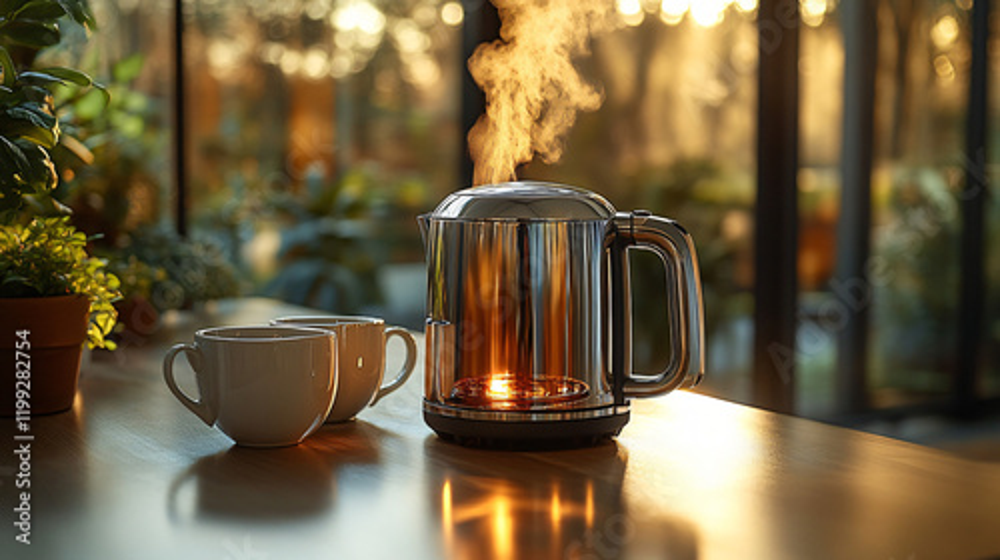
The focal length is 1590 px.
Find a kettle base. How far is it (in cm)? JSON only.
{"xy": [527, 433], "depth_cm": 118.7}
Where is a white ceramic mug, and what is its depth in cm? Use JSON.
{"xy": [261, 381], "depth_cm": 118.2}
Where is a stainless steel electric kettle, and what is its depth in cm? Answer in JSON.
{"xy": [547, 315], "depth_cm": 118.7}
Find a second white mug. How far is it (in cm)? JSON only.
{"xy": [359, 359], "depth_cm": 128.1}
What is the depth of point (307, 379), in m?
1.19
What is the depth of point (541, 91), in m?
1.34
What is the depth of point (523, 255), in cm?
118.2
